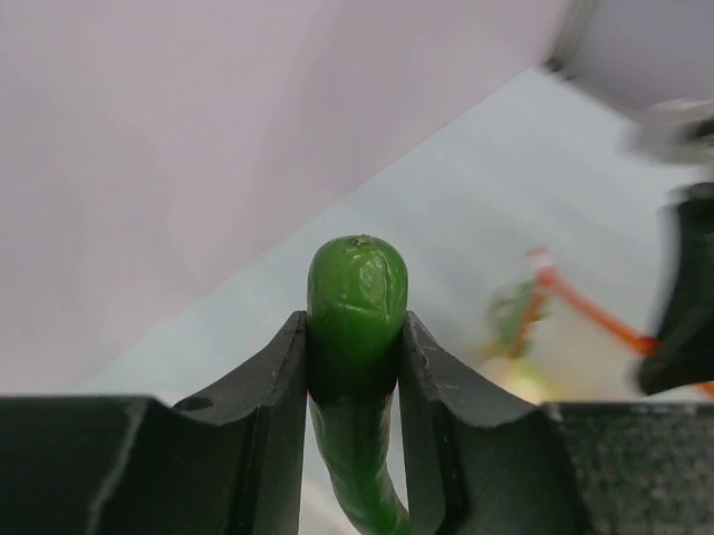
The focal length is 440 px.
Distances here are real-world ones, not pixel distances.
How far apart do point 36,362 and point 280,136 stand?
339 millimetres

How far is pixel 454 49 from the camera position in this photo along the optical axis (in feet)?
1.85

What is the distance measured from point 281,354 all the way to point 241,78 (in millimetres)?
330

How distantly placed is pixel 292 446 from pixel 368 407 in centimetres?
3.6

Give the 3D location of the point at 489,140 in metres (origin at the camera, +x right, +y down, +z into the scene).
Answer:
(0.206, -0.197, 0.673)

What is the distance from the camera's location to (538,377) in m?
0.49

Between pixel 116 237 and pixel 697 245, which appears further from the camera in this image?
pixel 116 237

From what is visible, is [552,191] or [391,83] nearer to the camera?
[391,83]

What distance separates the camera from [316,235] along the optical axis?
0.58 meters

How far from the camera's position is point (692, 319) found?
248 mm

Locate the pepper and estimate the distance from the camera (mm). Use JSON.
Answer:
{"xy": [357, 334], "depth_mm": 122}

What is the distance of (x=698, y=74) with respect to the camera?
2.132 feet

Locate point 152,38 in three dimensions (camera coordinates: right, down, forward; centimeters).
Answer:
(-14.3, -15.7, 29.3)

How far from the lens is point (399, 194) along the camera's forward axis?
2.032 ft

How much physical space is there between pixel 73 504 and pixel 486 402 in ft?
0.20

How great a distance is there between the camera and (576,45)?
0.77m

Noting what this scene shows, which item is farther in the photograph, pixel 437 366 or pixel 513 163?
pixel 513 163

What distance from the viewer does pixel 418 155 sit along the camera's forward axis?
657mm
